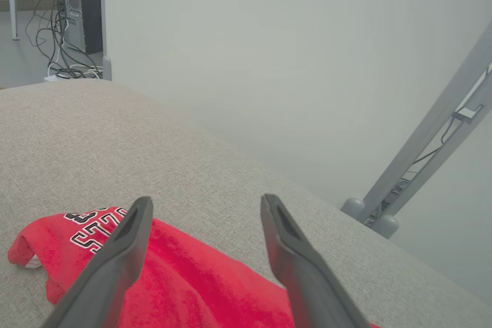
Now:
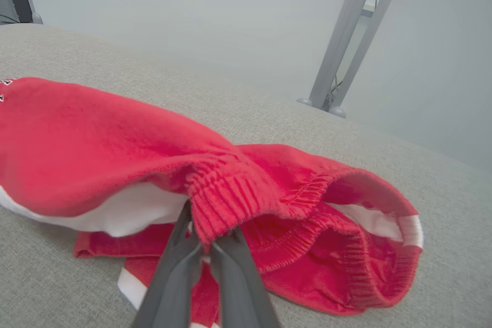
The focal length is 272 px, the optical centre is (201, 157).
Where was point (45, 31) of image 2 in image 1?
[124, 99]
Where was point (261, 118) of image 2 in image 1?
[341, 264]
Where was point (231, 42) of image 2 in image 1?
[292, 129]
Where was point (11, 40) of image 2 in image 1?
[92, 105]
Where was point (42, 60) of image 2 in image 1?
[122, 140]
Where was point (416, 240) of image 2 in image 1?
out of view
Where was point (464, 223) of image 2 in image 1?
out of view
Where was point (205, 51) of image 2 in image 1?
[262, 130]
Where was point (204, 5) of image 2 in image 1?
[272, 90]
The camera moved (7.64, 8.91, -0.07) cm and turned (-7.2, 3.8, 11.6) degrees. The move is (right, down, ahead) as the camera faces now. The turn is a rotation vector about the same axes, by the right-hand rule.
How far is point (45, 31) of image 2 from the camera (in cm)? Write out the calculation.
Same point in image 1: (124, 99)
Lens distortion: small
Corrected for the turn = (124, 99) rotated by (7.2, -3.8, -11.6) degrees = (87, 80)
Parallax in y = 80 − 31 = 49 px
Pixels from centre = 80 − 157 = -77 px
Depth = (focal length × move down − pixels from centre × move ahead) / parallax = (272 × 8.91 − (-77) × (-0.07)) / 49 = (2423.52 − 5.39) / 49 = 2418.13 / 49 = 49.3 cm
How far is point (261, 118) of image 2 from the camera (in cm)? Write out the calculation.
Same point in image 1: (341, 264)
Lens distortion: small
Corrected for the turn = (341, 264) rotated by (7.2, -3.8, -11.6) degrees = (329, 198)
Parallax in y = 198 − 118 = 80 px
Pixels from centre = 198 − 157 = 41 px
Depth = (focal length × move down − pixels from centre × move ahead) / parallax = (272 × 8.91 − 41 × (-0.07)) / 80 = (2423.52 − (-2.87)) / 80 = 2426.39 / 80 = 30.3 cm
